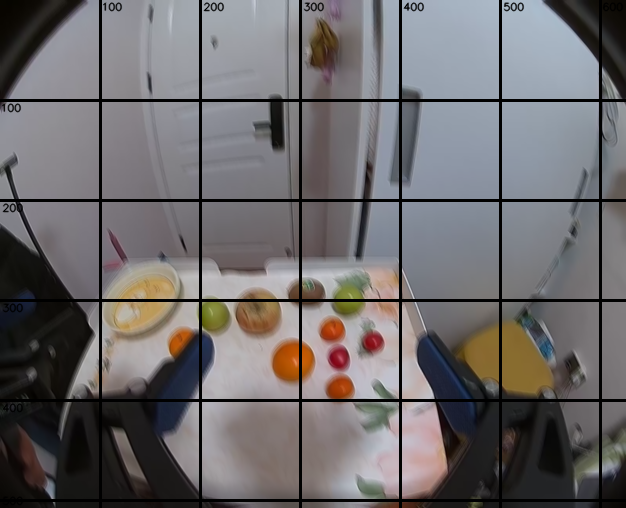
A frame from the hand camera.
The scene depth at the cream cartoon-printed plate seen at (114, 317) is 37 cm.
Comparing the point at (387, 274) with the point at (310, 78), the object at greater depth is the point at (310, 78).
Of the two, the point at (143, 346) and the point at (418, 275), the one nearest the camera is the point at (143, 346).
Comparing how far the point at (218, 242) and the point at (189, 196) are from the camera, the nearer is the point at (189, 196).
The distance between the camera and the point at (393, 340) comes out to 36 cm.
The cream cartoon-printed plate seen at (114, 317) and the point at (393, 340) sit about 55 cm from each other.
